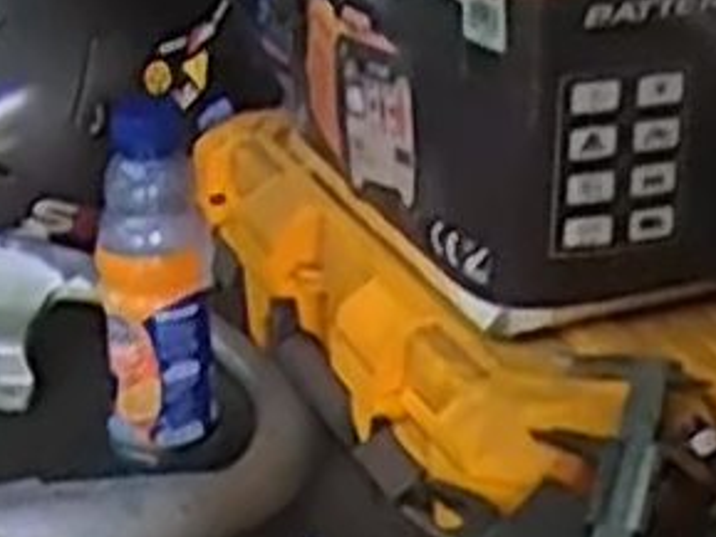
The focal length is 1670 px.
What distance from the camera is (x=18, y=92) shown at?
1.15 metres

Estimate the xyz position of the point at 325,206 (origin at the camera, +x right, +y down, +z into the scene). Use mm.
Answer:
(-19, -37, 1003)

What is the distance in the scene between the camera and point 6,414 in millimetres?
1044

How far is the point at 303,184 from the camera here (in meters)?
1.04

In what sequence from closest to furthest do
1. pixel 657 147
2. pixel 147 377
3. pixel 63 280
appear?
1. pixel 657 147
2. pixel 147 377
3. pixel 63 280

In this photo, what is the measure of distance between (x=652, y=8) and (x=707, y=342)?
168mm

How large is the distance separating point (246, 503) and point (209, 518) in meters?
0.03

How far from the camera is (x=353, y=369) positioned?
35.02 inches

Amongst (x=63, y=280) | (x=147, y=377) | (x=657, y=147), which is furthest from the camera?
(x=63, y=280)

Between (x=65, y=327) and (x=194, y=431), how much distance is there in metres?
0.18

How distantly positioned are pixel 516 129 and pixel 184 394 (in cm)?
25.6

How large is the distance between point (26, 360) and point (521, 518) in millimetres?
412

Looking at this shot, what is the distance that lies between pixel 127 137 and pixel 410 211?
159 millimetres

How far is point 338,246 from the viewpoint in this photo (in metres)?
1.00

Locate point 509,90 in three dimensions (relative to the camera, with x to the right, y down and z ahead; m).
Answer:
(0.073, -0.086, 0.818)

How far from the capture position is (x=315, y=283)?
1009 mm

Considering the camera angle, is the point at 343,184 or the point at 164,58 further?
the point at 164,58

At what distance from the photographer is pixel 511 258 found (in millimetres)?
851

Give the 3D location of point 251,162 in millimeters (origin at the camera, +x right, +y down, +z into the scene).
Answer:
(-71, -71, 1109)

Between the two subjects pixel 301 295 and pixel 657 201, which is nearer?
pixel 657 201

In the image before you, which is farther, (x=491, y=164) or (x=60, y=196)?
(x=60, y=196)

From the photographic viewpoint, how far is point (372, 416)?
0.88m

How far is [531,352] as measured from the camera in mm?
840
